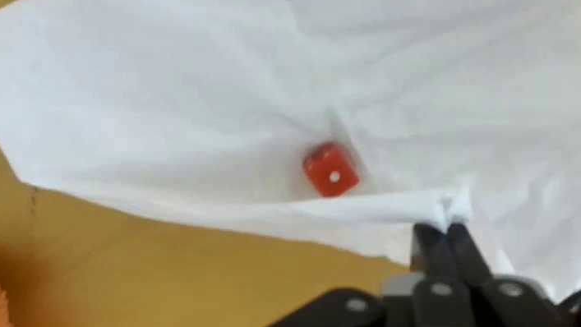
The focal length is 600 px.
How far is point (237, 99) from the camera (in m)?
0.214
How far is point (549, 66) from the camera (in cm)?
22.0
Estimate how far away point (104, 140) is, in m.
0.212
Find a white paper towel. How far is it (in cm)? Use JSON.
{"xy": [377, 25], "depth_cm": 21.1}
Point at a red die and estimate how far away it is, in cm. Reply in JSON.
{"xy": [329, 171], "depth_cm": 22.1}
